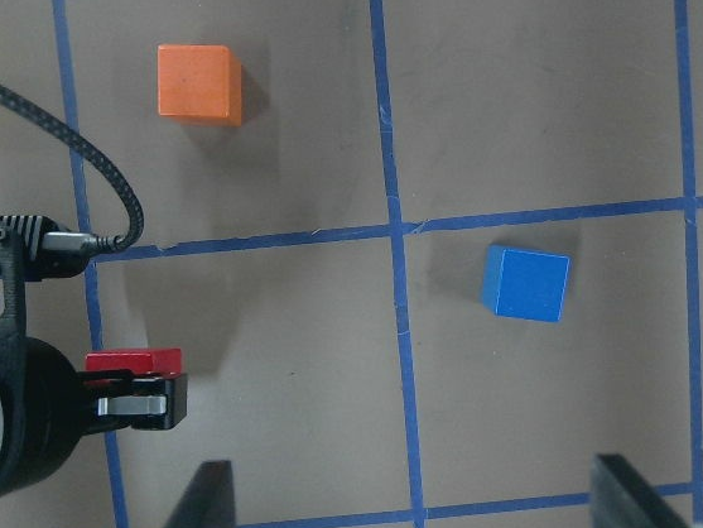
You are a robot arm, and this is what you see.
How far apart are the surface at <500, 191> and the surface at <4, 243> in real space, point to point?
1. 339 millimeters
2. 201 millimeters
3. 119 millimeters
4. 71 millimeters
1
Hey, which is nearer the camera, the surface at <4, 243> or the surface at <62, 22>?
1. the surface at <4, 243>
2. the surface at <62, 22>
1
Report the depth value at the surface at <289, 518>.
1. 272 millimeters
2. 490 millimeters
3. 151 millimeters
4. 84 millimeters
2
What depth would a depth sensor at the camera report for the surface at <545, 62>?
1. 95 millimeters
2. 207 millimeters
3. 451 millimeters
3
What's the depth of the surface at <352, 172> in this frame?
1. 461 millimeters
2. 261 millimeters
1
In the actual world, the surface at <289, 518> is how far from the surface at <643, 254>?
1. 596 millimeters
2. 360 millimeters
2
